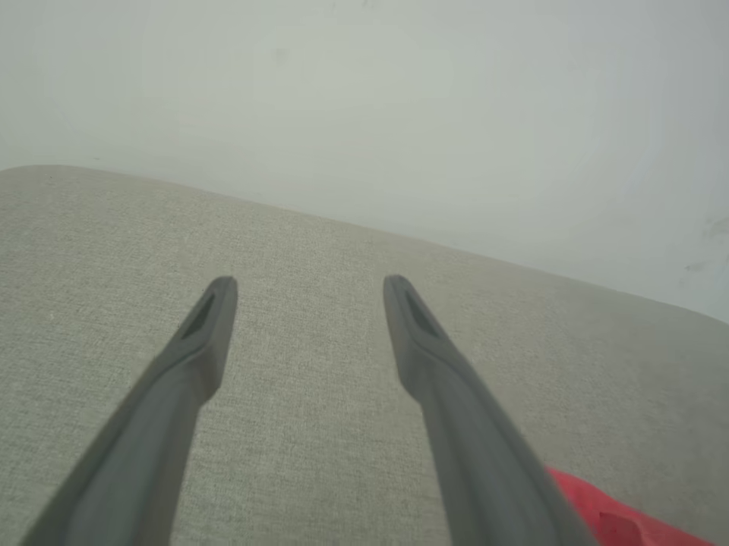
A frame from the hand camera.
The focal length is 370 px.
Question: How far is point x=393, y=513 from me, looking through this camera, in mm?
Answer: Close to 207mm.

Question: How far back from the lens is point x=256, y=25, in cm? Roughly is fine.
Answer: About 49cm from the camera.

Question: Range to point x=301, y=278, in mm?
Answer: It's roughly 345mm from the lens.

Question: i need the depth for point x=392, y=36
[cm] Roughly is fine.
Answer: Close to 51cm.

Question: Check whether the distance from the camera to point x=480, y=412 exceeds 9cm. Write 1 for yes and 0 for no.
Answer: 0

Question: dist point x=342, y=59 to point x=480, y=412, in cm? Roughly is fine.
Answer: Around 56cm, point to point.

